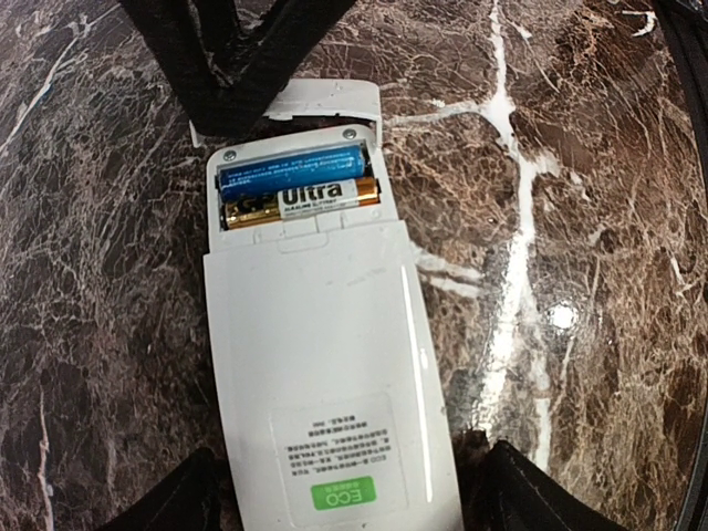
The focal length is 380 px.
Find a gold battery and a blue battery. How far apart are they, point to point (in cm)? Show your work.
Gold battery: pixel (303, 201), depth ~ 10.1 cm
Blue battery: pixel (323, 166), depth ~ 10.4 cm
Difference in the image plane ~ 1.2 cm
Depth difference = 10.4 - 10.1 = 0.3 cm
Straight-line distance = sqrt(difference in the image plane**2 + depth difference**2) = sqrt(1.2**2 + 0.3**2) = 1.2 cm
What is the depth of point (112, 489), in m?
0.09
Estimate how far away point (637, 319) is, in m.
0.10
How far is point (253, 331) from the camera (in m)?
0.09
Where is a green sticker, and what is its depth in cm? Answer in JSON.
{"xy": [357, 491], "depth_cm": 7.8}
